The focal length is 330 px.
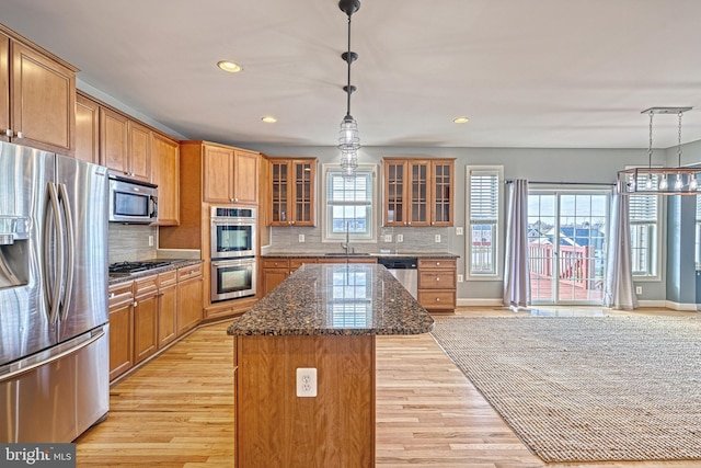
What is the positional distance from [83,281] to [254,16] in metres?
1.89

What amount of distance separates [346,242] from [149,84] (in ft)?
10.6

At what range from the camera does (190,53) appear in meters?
2.41

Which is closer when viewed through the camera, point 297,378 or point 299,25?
point 297,378

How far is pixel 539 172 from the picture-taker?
5.24 meters

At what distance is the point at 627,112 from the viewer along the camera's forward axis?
11.7 feet

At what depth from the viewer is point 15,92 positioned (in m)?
1.76

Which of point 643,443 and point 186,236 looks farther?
point 186,236

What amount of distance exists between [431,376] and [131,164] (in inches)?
134

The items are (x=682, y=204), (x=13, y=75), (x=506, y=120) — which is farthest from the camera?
(x=682, y=204)

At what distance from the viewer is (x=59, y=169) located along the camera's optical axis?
1814mm

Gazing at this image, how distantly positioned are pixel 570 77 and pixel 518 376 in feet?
8.45

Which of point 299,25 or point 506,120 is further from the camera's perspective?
point 506,120

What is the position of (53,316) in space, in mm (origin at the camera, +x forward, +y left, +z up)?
(1747, 1588, -439)

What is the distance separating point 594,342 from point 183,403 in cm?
410

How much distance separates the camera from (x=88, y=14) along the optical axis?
6.51 feet

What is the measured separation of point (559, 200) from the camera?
17.3 feet

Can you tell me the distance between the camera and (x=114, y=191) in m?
2.87

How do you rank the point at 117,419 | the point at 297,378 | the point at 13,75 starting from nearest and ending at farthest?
the point at 297,378
the point at 13,75
the point at 117,419

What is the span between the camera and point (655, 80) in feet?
9.18

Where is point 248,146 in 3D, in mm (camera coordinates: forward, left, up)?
(5117, 1602, 1370)

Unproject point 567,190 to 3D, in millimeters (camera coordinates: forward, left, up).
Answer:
(5262, -3496, 705)

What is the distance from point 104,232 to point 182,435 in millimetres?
1388
